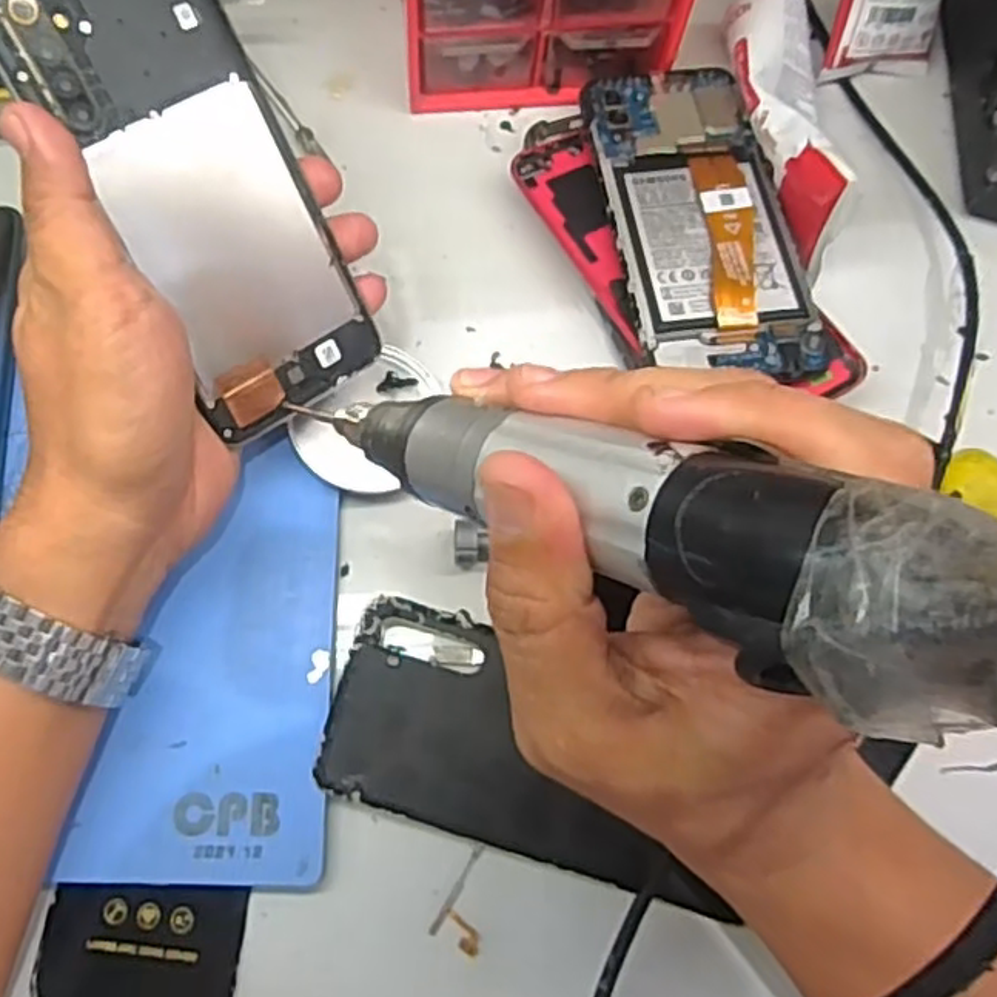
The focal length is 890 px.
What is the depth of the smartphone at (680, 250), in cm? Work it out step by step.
Edges: (703, 68), (783, 382)
Real size parallel to the image plane ≈ 14.1 cm
Apparent size = √((783 − 703)² + (382 − 68)²) = 324 px
Depth = focal length × real size ÷ apparent size = 890 × 14.1 ÷ 324 = 38.7 cm
